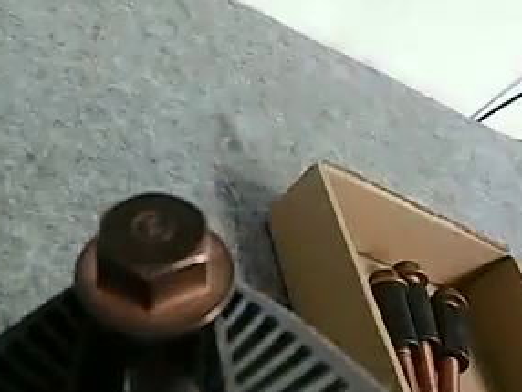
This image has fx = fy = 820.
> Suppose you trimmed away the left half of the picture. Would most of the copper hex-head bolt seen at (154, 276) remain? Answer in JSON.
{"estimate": "no"}
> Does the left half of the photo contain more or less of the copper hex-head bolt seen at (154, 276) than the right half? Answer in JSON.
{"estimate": "more"}
